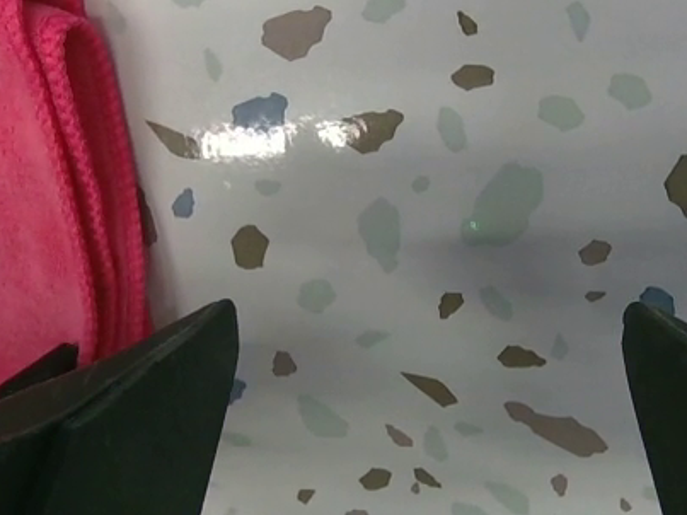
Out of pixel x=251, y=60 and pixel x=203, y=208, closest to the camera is pixel x=251, y=60.
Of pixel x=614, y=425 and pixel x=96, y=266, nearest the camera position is pixel x=614, y=425.
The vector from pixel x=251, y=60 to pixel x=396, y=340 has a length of 9 centimetres.
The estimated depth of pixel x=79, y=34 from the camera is 19 centimetres.
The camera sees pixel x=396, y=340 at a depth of 20 centimetres.
